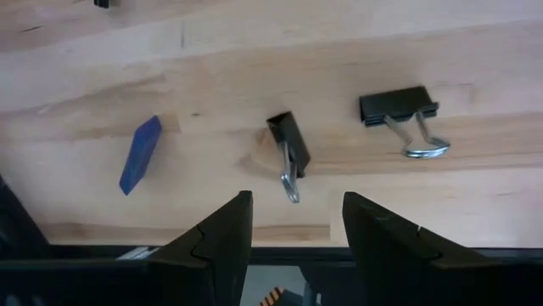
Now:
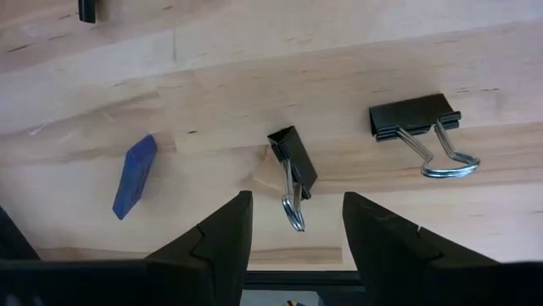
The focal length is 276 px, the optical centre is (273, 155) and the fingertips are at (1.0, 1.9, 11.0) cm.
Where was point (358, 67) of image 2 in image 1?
[348, 59]
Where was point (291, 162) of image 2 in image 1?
[288, 144]
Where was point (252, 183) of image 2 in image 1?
[251, 162]
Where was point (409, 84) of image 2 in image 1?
[395, 77]
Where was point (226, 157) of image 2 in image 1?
[227, 138]
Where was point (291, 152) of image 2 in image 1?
[288, 135]
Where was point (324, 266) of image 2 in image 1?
[313, 242]
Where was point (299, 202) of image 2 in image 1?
[294, 178]
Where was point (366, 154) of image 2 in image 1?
[356, 138]
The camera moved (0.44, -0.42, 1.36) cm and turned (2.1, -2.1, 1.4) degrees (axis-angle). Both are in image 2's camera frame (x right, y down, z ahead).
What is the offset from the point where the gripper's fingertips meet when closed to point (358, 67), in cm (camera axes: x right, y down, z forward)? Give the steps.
In image 1: (348, 59)
Lens distortion: small
Without the rotation = (348, 59) rotated by (-2.1, 2.1, -1.4) degrees = (356, 67)
Disparity in x = 356 - 358 = -2 px, too small to triangulate
Depth: about 12.4 cm
Right of the camera = (x - centre x) * depth / focal length = (358 - 273) * 12.4 / 276 = 3.8 cm
Down from the camera = (y - centre y) * depth / focal length = (67 - 155) * 12.4 / 276 = -4.0 cm
From the fingertips = (right, down, depth) - fingertips = (3.8, -4.0, 12.4) - (1.0, 1.9, 11.0) = (2.8, -5.9, 1.4) cm
Would closing now pinch that exact spot? no
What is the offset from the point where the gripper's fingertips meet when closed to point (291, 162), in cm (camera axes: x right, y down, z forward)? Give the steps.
In image 1: (288, 144)
Lens distortion: small
Without the rotation = (288, 144) rotated by (-2.1, 2.1, -1.4) degrees = (298, 154)
Disparity in y = 154 - 162 = -8 px, too small to triangulate
Depth: about 13.2 cm
Right of the camera = (x - centre x) * depth / focal length = (291 - 273) * 13.2 / 276 = 0.9 cm
Down from the camera = (y - centre y) * depth / focal length = (162 - 155) * 13.2 / 276 = 0.3 cm
From the fingertips = (right, down, depth) - fingertips = (0.9, 0.3, 13.2) - (1.0, 1.9, 11.0) = (-0.1, -1.6, 2.2) cm
Would closing now pinch that exact spot? no
